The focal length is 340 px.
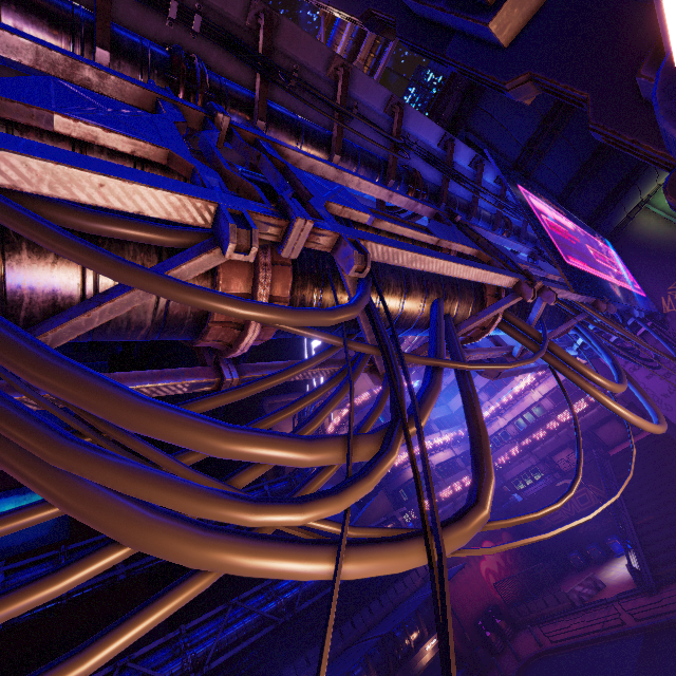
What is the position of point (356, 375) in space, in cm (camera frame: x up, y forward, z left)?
(-42, 376, -21)

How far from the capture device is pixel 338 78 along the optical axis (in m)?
6.02

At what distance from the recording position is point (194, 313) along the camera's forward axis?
3.02 metres

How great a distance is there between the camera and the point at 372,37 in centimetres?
1377

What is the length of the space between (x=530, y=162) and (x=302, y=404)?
12.0 m

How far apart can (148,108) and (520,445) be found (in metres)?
42.2

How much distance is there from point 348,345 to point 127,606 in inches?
1348

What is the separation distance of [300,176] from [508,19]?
96.0 inches

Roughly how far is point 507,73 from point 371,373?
391 centimetres

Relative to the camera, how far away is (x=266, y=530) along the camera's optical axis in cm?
231

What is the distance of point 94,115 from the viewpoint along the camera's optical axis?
7.87ft

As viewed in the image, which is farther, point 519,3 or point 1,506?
point 1,506

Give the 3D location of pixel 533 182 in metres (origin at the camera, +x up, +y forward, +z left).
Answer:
(5.36, 11.63, -6.74)

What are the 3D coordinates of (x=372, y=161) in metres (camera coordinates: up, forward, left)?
(3.59, 6.85, -0.70)

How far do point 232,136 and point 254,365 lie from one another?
263 centimetres

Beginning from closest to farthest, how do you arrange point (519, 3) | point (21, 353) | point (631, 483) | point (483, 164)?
1. point (21, 353)
2. point (519, 3)
3. point (483, 164)
4. point (631, 483)

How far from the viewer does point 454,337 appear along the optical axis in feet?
16.4

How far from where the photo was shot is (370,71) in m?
14.9

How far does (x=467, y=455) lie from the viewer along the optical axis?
3972 centimetres

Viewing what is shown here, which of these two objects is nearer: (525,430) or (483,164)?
(483,164)

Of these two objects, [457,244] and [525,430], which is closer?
[457,244]

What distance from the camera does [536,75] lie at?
10.6 feet

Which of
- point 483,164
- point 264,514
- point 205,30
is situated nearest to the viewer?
point 264,514
